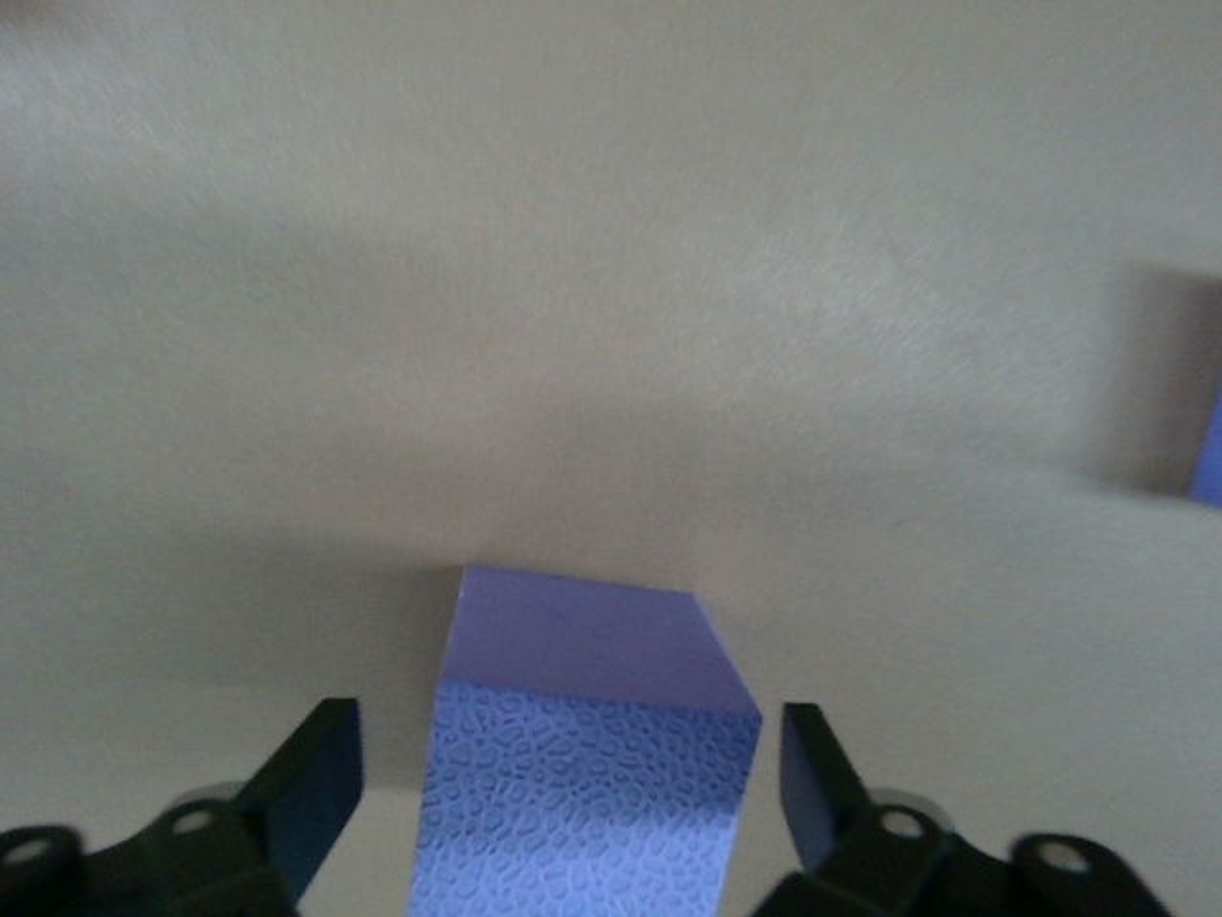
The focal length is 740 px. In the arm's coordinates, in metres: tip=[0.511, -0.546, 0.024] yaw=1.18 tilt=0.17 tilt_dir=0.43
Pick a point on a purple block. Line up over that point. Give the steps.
Purple block: pixel (583, 755)
Spot straight below the gripper: (570, 746)
Offset right in the image ≈ 0.001 m
Offset up in the image ≈ 0.017 m
Image right, in the arm's axes = (cos(yaw), sin(yaw)) = (cos(1.18), sin(1.18)) = (0.381, 0.925)
Image up, in the arm's axes = (-sin(yaw), cos(yaw)) = (-0.925, 0.381)
Move = offset right * image right + offset up * image up = 0.001 * (0.381, 0.925) + 0.017 * (-0.925, 0.381) = (-0.015, 0.007) m
Target = tip + move = (0.511, -0.546) + (-0.015, 0.007) = (0.496, -0.539) m
Length of the move = sqrt((-0.015)^2 + 0.007^2) = 0.017 m
Lined up to begin with (within 0.02 m)? 0.017 < 0.02, so yes
